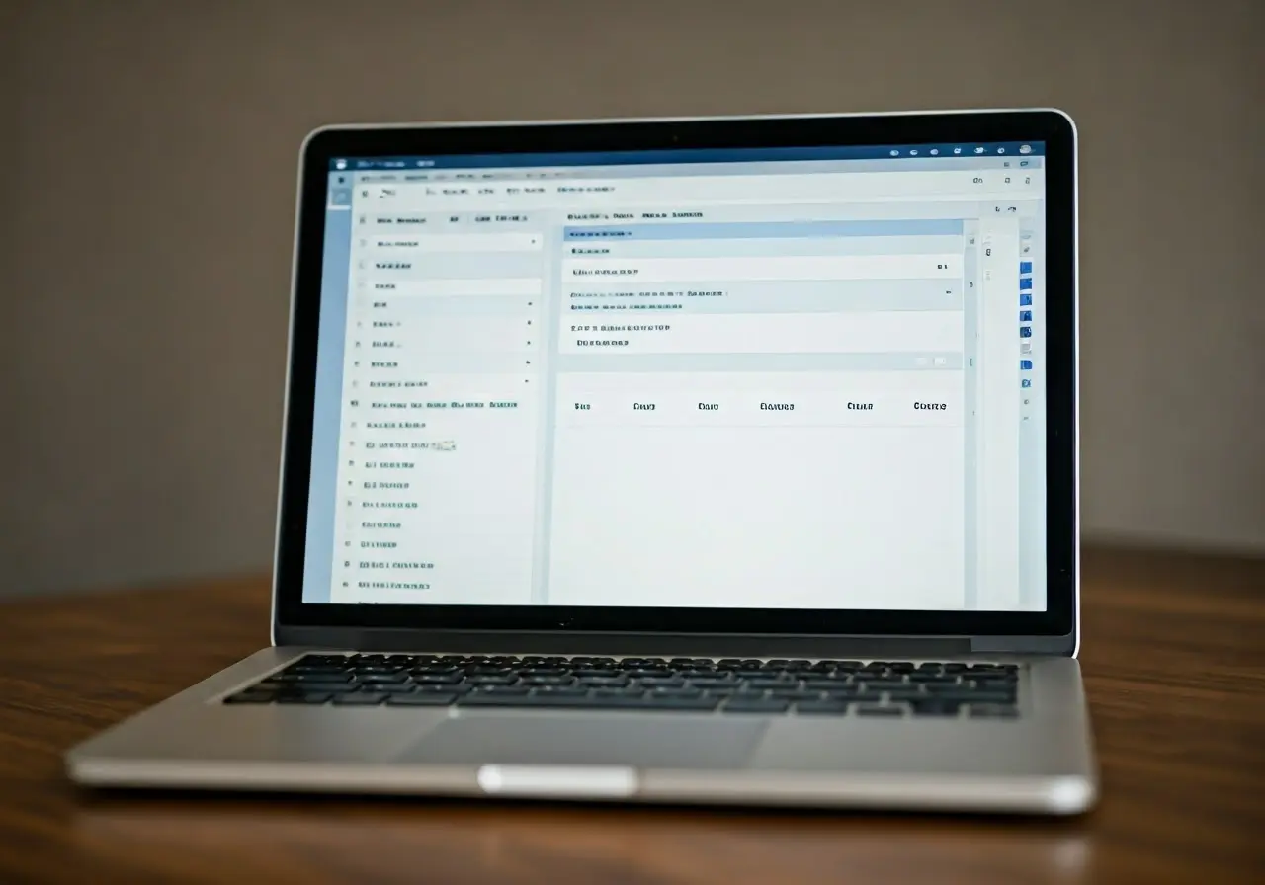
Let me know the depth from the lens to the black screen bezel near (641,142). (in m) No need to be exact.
approx. 0.71 m
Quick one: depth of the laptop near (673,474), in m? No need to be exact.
approx. 0.69 m
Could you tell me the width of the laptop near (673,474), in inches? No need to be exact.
approx. 10 in
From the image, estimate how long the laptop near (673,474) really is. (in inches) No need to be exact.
approx. 15 in
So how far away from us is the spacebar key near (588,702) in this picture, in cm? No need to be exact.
approx. 58 cm
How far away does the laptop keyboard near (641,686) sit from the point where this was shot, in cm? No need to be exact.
approx. 60 cm
